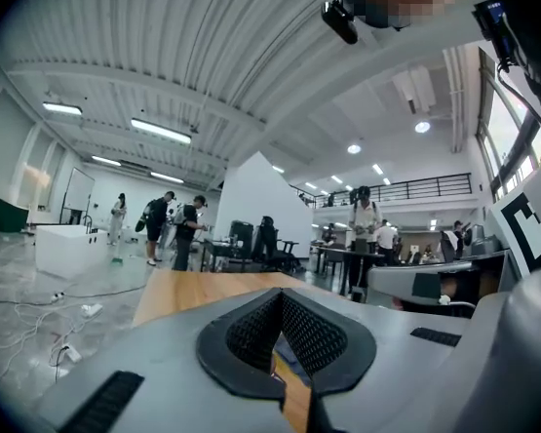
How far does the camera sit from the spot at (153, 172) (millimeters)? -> Close to 4193 mm.
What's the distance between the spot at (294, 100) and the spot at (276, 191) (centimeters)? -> roughly 332.0 cm
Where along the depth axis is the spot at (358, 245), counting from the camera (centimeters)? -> That's 150.5 cm.
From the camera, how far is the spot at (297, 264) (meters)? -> Looks like 3.205 m.
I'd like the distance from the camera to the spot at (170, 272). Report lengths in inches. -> About 30.3 in.
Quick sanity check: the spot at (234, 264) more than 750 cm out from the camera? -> no
